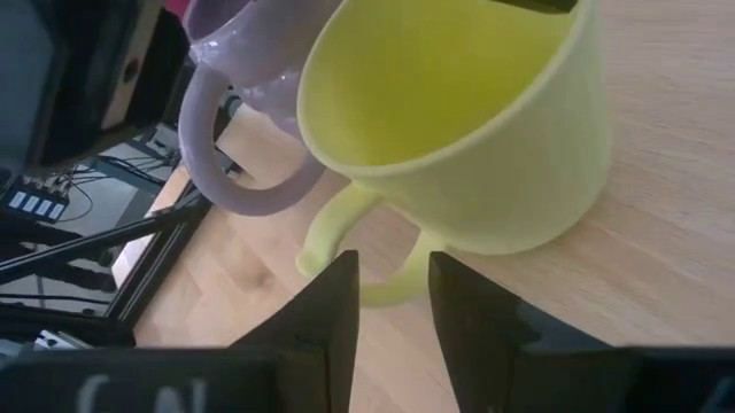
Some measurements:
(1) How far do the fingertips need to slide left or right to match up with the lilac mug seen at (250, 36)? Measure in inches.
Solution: left by 2.1
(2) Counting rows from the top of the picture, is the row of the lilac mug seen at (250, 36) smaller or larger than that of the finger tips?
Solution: smaller
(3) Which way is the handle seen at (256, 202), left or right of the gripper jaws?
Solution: left
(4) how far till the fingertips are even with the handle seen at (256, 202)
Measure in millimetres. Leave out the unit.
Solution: 83
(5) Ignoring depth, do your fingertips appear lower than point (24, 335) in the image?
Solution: no
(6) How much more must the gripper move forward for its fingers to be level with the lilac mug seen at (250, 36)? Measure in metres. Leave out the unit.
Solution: 0.053
